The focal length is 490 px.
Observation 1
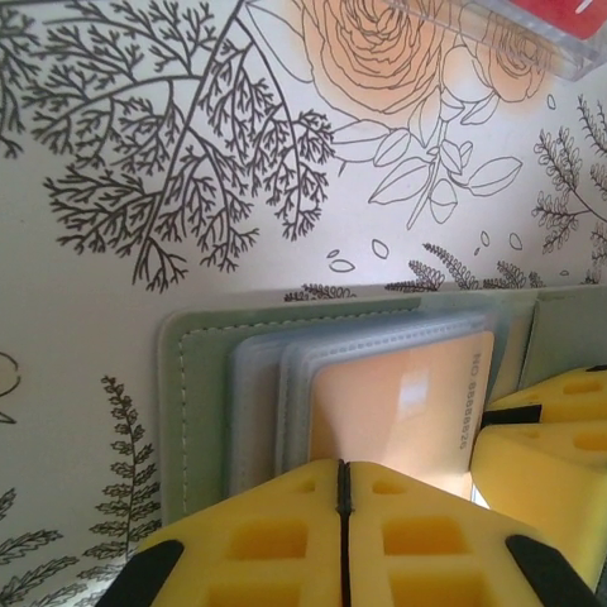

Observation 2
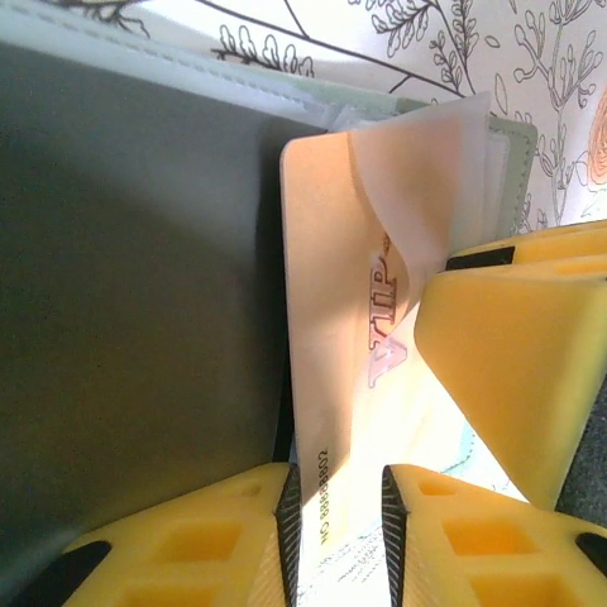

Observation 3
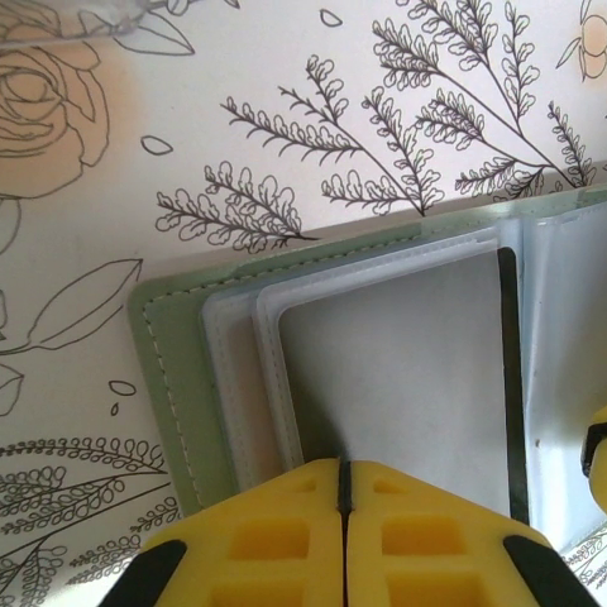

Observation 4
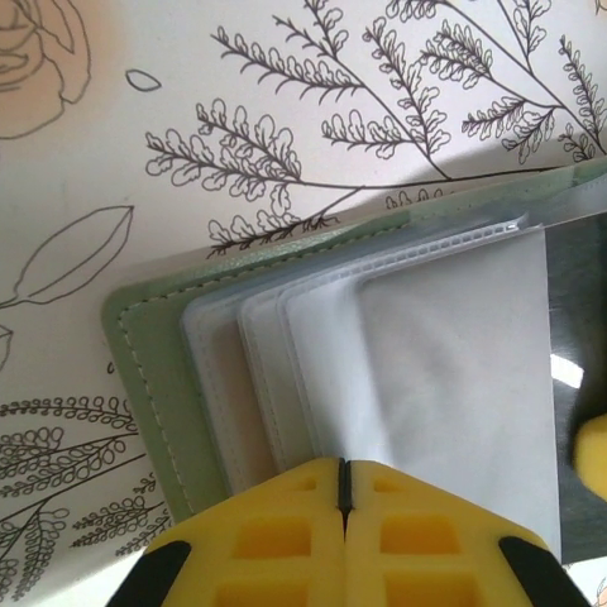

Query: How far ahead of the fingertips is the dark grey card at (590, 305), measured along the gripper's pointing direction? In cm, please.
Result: 3.1 cm.
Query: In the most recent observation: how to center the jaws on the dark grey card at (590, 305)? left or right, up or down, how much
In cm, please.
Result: Correction is 5.6 cm right and 2.3 cm up.
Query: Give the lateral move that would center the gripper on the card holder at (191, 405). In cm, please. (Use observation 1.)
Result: 2.7 cm left, approximately.
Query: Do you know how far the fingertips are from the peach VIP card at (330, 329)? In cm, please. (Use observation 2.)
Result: I estimate 3.1 cm.
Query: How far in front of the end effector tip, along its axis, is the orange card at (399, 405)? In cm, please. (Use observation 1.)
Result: Roughly 1.4 cm.
